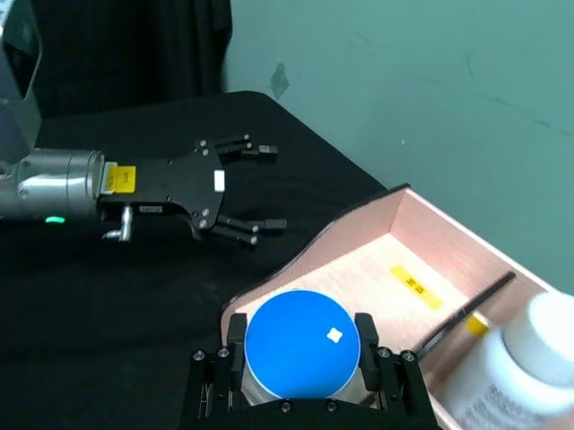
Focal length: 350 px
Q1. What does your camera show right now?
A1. My gripper is holding something with a round blue top near an open pinkish box containing a white bottle and a dark stick-like item, with another robot gripper over a black surface and a pale green wall behind.

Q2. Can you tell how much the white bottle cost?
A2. No, I can't tell its price from the photo.

Q3. The yellow sticker at column 124, row 178 from point column 160, row 22, distance?
A3. Roughly 686 mm.

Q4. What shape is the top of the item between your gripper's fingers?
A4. Round, like a disc.

